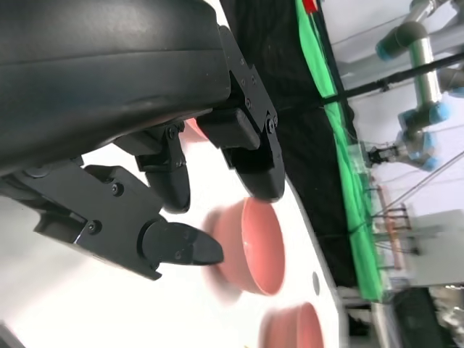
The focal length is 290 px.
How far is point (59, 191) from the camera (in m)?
0.069
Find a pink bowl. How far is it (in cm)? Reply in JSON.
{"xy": [259, 243], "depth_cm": 39.7}
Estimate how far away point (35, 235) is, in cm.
17.1
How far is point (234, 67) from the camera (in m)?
0.110
